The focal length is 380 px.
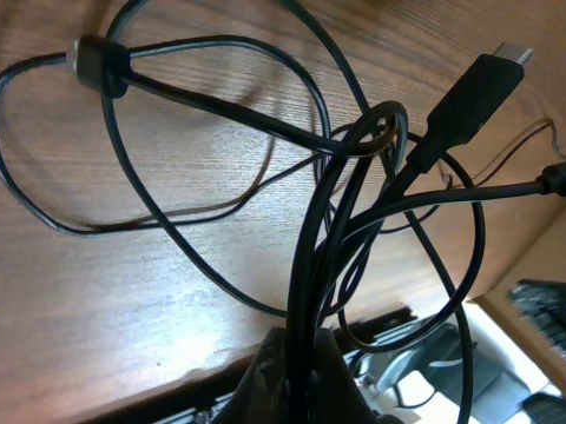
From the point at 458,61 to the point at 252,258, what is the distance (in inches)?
7.98

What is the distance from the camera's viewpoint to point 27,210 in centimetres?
17.9

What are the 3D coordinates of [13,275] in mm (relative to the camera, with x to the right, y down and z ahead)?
(-133, 31, 197)

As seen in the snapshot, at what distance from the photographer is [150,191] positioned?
20.5cm

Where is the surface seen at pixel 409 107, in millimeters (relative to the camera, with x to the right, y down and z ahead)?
(90, -74, 266)

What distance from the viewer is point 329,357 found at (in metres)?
0.075

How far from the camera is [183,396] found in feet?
1.208

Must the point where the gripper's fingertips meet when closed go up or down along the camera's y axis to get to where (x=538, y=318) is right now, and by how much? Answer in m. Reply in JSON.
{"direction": "down", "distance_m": 0.028}

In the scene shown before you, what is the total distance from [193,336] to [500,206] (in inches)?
16.21

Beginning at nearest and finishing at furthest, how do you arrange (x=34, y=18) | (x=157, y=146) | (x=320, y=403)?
(x=320, y=403) → (x=34, y=18) → (x=157, y=146)

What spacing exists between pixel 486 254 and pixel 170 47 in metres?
0.588

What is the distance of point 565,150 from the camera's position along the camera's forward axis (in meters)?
0.476

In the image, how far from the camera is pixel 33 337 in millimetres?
231

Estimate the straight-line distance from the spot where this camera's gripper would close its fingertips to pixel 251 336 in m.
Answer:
0.286

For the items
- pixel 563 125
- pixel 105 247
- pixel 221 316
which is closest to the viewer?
pixel 105 247

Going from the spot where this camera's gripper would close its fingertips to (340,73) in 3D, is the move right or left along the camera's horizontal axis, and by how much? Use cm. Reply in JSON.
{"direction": "right", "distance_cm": 2.7}

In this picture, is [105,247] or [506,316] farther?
[506,316]

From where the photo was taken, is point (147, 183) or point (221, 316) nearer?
point (147, 183)

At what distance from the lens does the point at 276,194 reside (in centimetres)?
25.6

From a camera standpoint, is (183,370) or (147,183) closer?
(147,183)

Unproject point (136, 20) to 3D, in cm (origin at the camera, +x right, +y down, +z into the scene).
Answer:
(-5.6, -7.4, 15.1)

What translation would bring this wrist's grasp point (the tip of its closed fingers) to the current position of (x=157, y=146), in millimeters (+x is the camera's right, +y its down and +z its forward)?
(-66, -66, 95)

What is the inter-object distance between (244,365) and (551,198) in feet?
1.730

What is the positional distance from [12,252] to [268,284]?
0.594 feet

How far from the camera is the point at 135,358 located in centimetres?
29.5

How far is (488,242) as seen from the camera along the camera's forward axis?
556 millimetres

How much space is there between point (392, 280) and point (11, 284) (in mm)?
374
